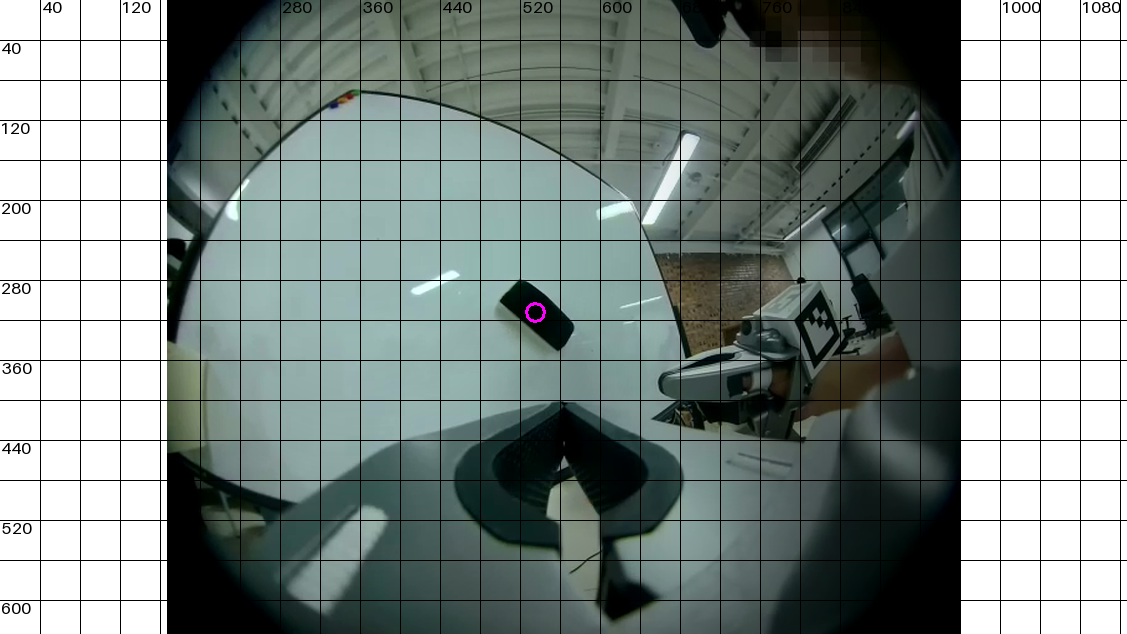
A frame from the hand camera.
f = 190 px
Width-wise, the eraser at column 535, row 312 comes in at 2in.
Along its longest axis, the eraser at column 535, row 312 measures 5in.
